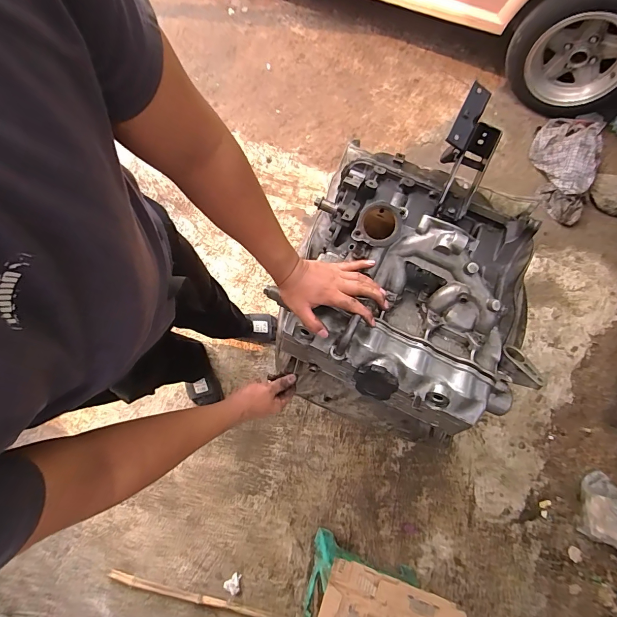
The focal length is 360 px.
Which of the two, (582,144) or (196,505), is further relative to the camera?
(582,144)

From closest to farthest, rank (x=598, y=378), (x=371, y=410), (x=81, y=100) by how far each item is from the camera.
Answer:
(x=81, y=100) → (x=371, y=410) → (x=598, y=378)

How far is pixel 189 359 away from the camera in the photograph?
1070 millimetres

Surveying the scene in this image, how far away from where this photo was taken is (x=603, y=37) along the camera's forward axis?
122.2 cm

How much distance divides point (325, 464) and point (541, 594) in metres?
0.740

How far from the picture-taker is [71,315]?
0.252 metres

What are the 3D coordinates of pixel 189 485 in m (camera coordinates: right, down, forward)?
(-0.394, 0.585, 1.204)

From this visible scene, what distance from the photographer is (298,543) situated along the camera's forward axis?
45.63 inches

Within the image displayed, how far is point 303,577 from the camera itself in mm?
1128

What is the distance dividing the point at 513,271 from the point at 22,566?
63.05 inches

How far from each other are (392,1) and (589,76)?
82.9 cm

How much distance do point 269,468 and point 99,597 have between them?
61.2 cm

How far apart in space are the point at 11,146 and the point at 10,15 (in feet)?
0.182

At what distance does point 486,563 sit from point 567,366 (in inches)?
27.80

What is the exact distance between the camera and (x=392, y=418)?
2.507 feet

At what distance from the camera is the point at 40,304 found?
8.88 inches

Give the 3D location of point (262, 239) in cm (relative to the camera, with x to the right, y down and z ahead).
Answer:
(-5.8, -8.8, 45.1)

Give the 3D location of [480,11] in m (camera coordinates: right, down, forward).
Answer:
(0.641, -1.106, 1.299)

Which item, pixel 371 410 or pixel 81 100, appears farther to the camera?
pixel 371 410

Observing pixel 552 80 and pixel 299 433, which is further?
pixel 552 80

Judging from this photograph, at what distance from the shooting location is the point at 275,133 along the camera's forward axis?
1509 mm

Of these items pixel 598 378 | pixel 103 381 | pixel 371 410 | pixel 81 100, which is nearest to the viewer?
pixel 81 100

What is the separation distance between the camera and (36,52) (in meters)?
0.172
